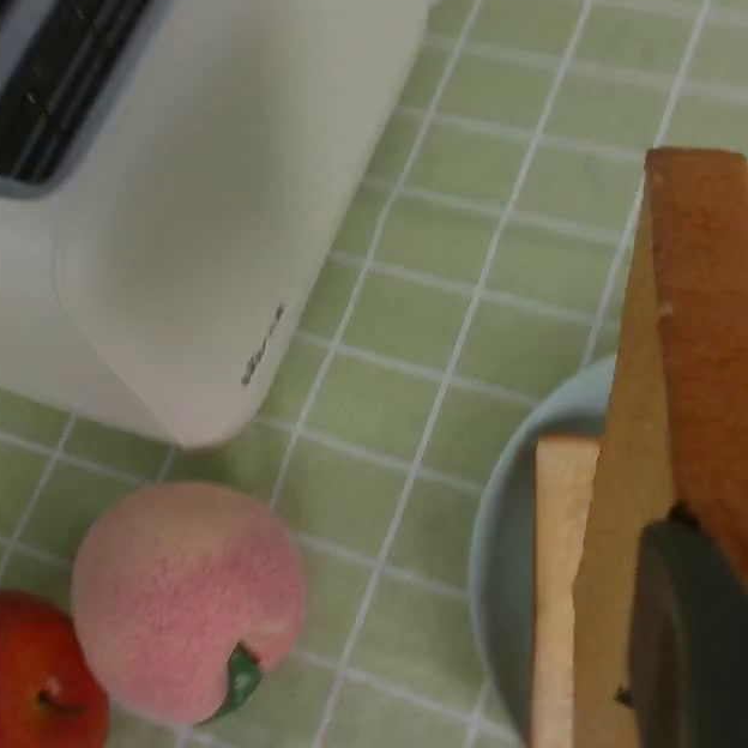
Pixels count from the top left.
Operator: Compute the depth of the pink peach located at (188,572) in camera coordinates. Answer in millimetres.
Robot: 343 mm
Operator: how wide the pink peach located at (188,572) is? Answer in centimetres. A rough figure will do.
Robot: 8 cm
